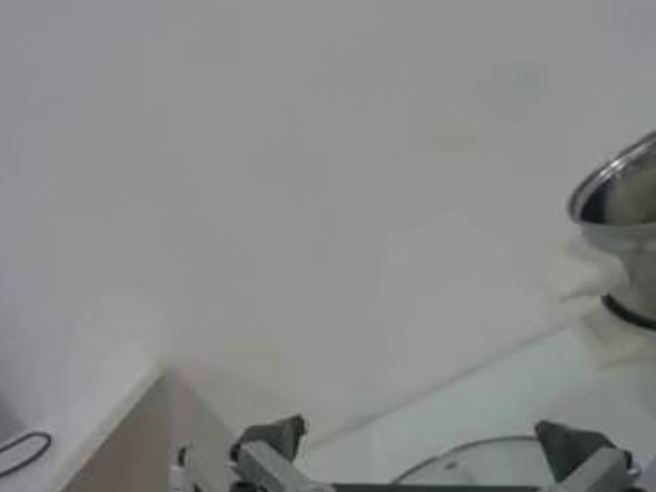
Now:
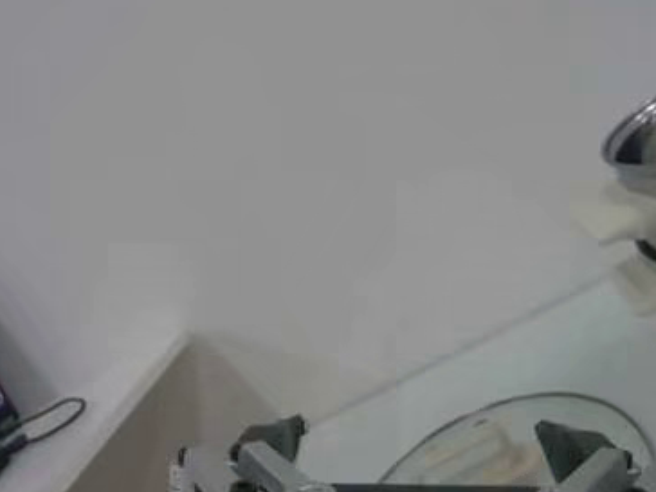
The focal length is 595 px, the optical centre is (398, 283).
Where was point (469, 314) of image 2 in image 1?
[442, 353]
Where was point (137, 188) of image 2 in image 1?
[114, 221]
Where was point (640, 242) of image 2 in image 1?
[604, 296]
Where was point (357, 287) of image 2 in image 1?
[332, 324]
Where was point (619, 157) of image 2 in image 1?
[583, 213]
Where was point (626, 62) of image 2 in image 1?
[597, 113]
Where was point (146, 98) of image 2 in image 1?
[127, 133]
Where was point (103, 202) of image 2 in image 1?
[79, 235]
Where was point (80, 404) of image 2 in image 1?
[45, 439]
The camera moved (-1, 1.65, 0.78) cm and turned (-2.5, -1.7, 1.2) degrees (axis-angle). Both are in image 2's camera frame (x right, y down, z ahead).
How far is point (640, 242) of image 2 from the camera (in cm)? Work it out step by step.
Same point in image 1: (604, 296)
Lens distortion: small
Corrected for the turn = (604, 296) rotated by (2.5, 1.7, -1.2) degrees = (624, 265)
Shift in y = 265 - 242 = 23 px
Pixels from centre = 265 - 283 = -18 px
Depth = (focal length * move down - pixels from centre * move ahead) / shift = (595 * 1.65 - (-18) * 0.78) / 23 = (981.75 - (-14.04)) / 23 = 995.79 / 23 = 43.3 cm
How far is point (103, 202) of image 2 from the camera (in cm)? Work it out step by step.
Same point in image 1: (79, 235)
Lens distortion: small
Corrected for the turn = (79, 235) rotated by (2.5, 1.7, -1.2) degrees = (99, 216)
Shift in y = 216 - 202 = 14 px
Pixels from centre = 216 - 283 = -67 px
Depth = (focal length * move down - pixels from centre * move ahead) / shift = (595 * 1.65 - (-67) * 0.78) / 14 = (981.75 - (-52.26)) / 14 = 1034.01 / 14 = 73.9 cm
